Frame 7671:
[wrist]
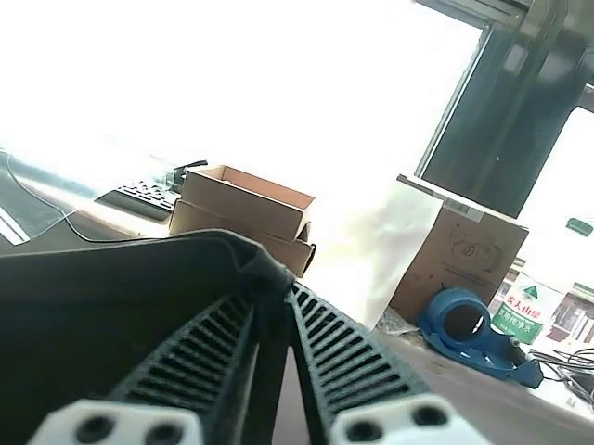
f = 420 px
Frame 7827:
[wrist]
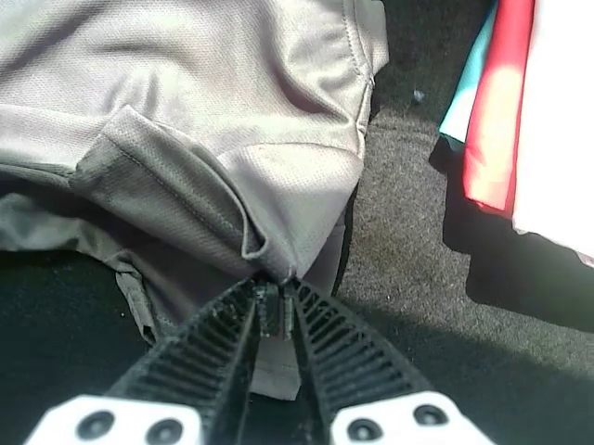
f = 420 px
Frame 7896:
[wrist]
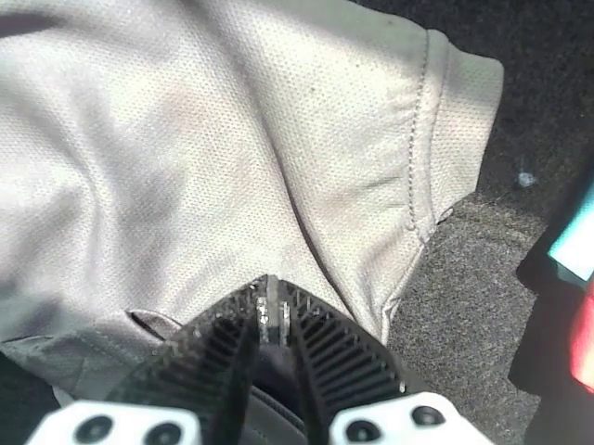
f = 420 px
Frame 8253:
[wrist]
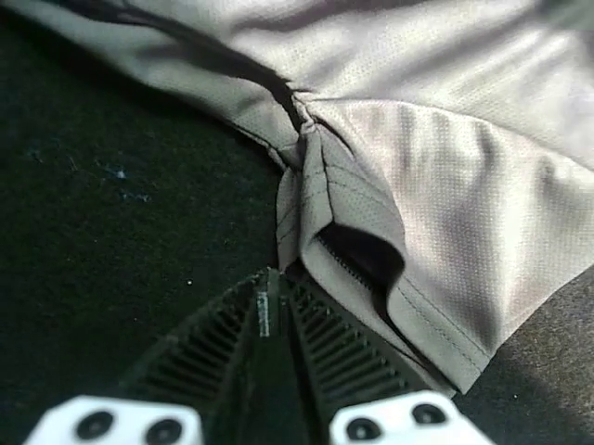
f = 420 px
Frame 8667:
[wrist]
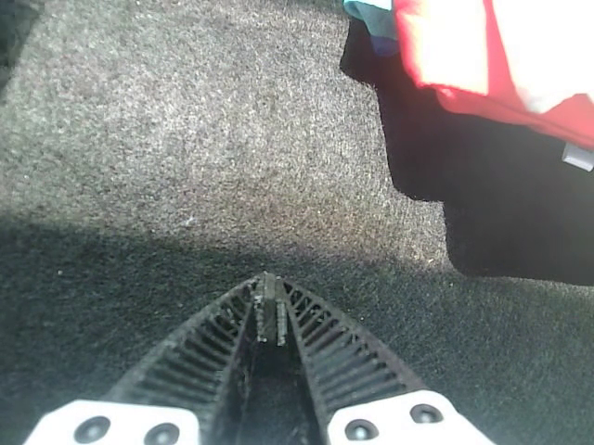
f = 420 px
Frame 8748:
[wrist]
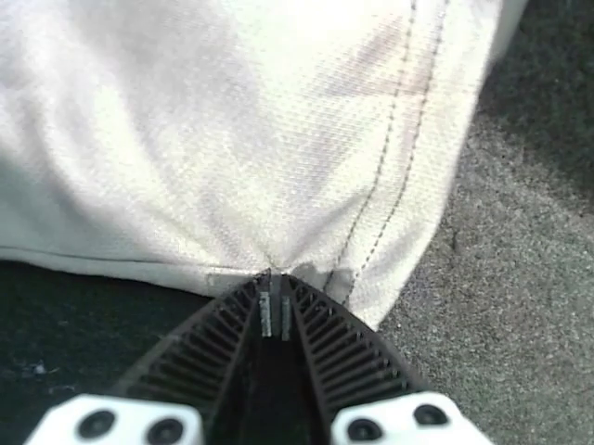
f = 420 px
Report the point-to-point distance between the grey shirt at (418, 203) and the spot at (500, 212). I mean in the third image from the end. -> 29 mm
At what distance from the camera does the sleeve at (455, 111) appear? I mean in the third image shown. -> 149 mm
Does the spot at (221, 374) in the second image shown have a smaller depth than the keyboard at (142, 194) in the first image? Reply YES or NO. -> YES
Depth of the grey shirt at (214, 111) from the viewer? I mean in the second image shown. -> 204 mm
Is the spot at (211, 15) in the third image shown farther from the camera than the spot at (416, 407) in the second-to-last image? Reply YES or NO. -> YES
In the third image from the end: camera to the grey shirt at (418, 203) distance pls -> 159 mm
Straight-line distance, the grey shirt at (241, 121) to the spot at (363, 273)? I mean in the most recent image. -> 58 mm
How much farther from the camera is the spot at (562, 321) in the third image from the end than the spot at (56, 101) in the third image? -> 42 mm
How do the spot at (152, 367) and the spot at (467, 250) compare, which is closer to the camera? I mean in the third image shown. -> the spot at (152, 367)
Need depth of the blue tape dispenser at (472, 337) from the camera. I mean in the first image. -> 652 mm
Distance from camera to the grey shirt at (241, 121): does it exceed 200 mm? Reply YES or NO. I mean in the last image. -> NO
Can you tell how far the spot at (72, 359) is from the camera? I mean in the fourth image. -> 181 mm
